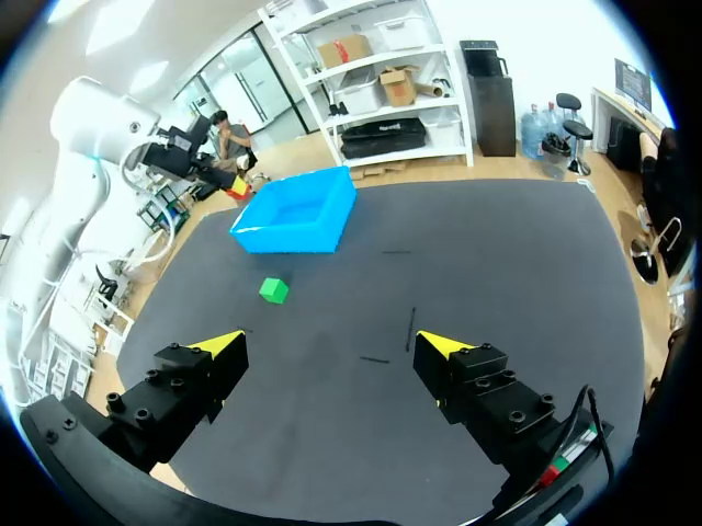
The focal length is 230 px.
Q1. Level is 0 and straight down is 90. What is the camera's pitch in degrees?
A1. 46

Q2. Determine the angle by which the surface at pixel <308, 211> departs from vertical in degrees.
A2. 86

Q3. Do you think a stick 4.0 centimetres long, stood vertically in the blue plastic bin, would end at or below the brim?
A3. Yes.

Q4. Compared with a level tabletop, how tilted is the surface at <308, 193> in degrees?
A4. 85

